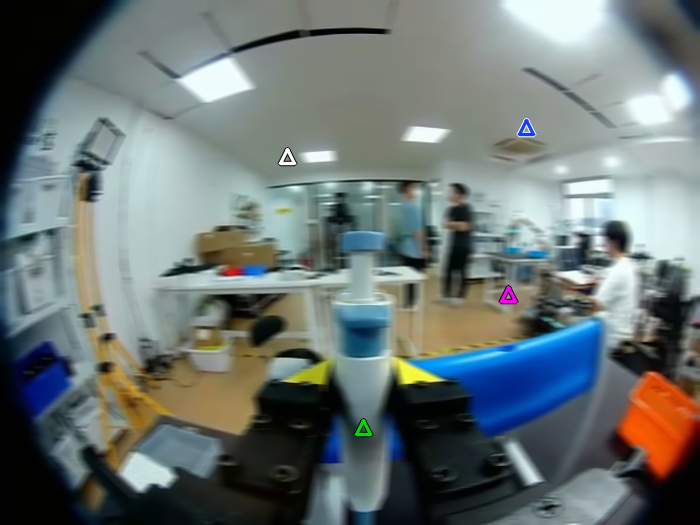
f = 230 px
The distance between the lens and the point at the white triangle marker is 4.0 m.
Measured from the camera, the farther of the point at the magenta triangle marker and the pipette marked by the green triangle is the point at the magenta triangle marker.
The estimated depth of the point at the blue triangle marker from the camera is 2.1 m.
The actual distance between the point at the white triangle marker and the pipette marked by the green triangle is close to 4.9 m.
